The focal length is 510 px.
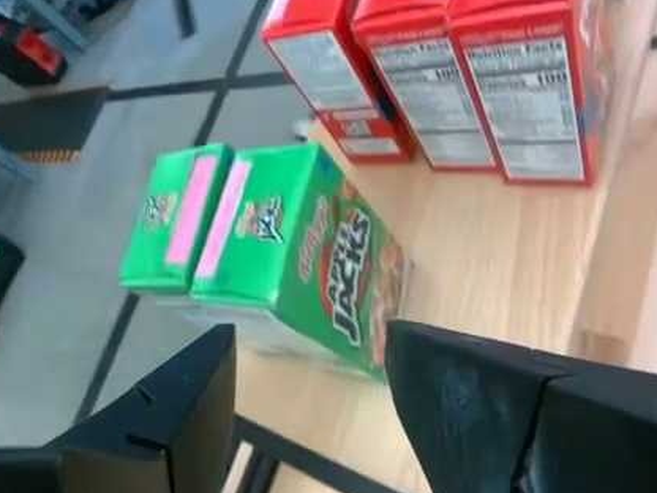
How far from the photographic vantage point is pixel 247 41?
6.928 feet

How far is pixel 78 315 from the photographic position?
1.881 metres

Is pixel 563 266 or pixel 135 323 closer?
pixel 563 266

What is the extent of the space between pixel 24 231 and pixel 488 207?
2.577m

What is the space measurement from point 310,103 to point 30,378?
2.026 metres

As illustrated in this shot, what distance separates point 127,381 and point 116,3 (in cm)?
241.4

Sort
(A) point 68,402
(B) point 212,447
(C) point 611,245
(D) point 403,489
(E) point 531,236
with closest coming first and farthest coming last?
(B) point 212,447 < (D) point 403,489 < (E) point 531,236 < (C) point 611,245 < (A) point 68,402

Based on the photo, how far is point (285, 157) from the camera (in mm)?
214

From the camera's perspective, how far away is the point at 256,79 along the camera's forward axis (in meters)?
1.959

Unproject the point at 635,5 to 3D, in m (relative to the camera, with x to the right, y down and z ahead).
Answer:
(0.172, -0.137, 0.316)

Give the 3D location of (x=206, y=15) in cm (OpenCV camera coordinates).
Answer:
(-58.5, -109.7, 238.3)

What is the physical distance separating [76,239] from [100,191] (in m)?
0.235

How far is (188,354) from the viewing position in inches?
3.34

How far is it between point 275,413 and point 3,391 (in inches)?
82.72

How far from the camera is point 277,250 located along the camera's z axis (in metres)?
0.196

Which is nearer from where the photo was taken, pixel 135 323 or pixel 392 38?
pixel 392 38

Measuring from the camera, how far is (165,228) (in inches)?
8.80

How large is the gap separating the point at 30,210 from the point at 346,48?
262.2 centimetres

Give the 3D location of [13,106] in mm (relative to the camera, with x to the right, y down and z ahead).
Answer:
(-2024, -903, 3057)

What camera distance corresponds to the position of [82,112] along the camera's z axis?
2563 mm

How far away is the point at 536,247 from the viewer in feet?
0.912

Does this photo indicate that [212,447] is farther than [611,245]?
No

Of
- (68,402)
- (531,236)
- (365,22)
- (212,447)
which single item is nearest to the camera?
(212,447)
